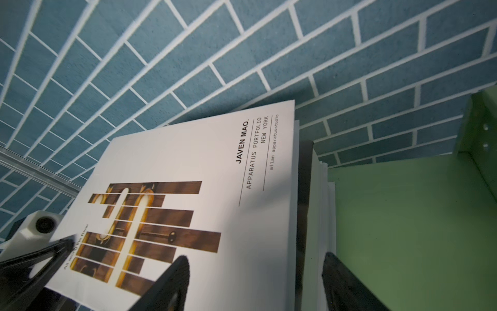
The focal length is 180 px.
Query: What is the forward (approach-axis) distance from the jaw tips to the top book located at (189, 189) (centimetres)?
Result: Estimated 7.9 cm.
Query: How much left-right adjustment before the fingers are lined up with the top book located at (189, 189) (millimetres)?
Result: 59 mm left or so.
